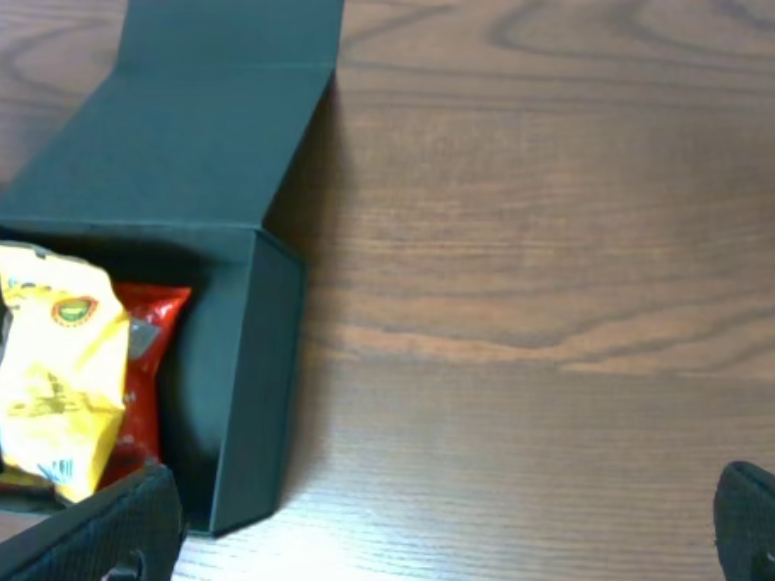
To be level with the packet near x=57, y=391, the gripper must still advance 8.5 inches.
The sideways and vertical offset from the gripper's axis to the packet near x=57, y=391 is 9.5 inches left and 4.8 inches down.
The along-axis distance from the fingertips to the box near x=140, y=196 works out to 11.1 inches.
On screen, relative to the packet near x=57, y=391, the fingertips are lower.
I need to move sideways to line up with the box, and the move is 7.7 inches left.
